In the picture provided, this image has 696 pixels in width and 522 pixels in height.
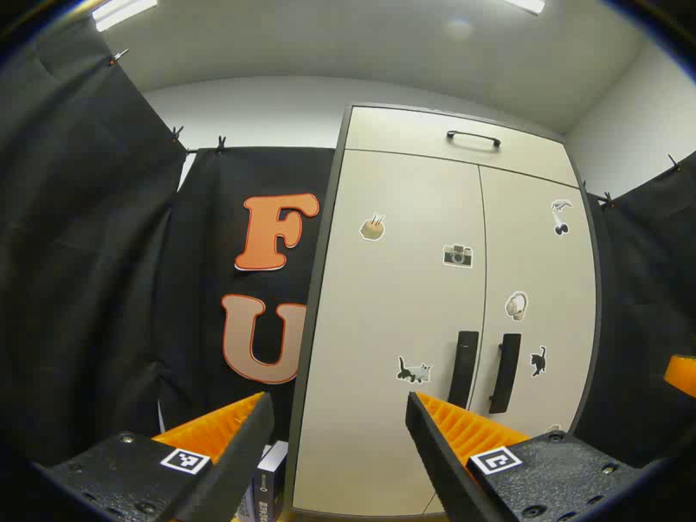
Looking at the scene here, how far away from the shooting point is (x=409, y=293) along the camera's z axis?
394 millimetres

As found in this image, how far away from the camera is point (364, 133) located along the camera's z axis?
49.1 centimetres

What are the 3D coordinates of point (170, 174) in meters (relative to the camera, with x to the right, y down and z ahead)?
(-0.696, -0.387, 0.875)

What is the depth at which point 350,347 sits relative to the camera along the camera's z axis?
377 mm

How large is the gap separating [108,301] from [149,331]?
19.9 centimetres

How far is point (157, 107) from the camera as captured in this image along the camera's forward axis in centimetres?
169.2

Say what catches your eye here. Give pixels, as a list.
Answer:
- dark box (268,486)

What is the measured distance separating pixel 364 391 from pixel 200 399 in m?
0.78

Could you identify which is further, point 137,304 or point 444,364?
point 137,304

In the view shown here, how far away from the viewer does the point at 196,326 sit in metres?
0.83

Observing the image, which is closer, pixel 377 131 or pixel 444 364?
pixel 444 364

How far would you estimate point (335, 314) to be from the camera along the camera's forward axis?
0.39m

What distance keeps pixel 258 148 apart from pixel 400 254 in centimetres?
92.3

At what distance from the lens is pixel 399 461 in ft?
1.05

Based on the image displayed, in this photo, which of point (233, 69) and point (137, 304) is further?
point (233, 69)

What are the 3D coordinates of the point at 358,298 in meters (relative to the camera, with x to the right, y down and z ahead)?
(0.016, 0.061, 0.396)

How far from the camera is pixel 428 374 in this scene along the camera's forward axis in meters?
0.36

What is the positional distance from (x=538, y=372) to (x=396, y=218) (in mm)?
381
